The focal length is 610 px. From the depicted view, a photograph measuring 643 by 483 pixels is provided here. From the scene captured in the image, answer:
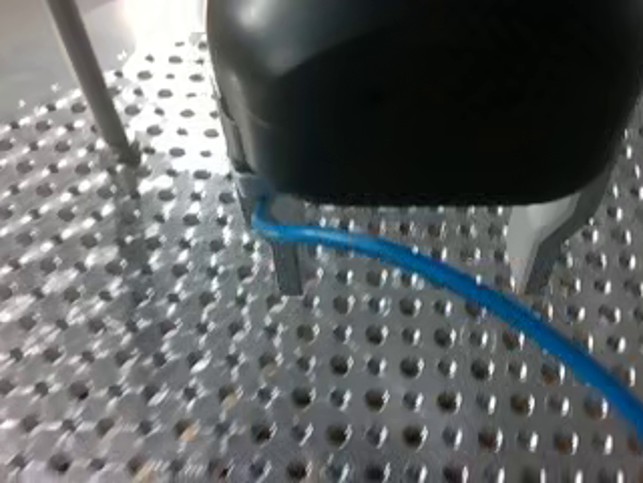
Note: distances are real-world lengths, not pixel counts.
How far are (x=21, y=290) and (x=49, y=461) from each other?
7.7cm

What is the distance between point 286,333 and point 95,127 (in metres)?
0.158

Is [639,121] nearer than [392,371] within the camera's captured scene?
No

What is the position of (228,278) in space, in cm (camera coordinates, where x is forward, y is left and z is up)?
(26.7, 4.0, -1.6)

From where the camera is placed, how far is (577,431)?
8.81 inches

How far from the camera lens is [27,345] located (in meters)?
0.252

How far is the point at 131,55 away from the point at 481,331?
0.812 ft

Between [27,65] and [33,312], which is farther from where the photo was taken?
[27,65]

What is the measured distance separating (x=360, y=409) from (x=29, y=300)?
14.6 cm

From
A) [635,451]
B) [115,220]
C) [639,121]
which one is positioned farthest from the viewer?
[639,121]

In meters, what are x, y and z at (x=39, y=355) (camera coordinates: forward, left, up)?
(0.249, 0.111, -0.045)

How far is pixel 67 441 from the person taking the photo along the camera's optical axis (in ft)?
0.751

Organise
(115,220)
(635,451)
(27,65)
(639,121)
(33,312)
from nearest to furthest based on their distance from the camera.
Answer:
1. (635,451)
2. (33,312)
3. (115,220)
4. (639,121)
5. (27,65)

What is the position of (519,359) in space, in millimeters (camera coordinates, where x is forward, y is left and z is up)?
(241, -80, -48)

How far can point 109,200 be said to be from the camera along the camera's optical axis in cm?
29.5

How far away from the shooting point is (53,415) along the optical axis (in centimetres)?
23.5

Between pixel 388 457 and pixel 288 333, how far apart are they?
0.210 feet

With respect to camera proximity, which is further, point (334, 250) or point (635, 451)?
point (334, 250)

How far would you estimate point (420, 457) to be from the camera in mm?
220

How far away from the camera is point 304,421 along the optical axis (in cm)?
23.0

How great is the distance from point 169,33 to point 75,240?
150mm

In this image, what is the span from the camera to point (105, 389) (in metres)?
0.240

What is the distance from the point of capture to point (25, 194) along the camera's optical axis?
0.298m
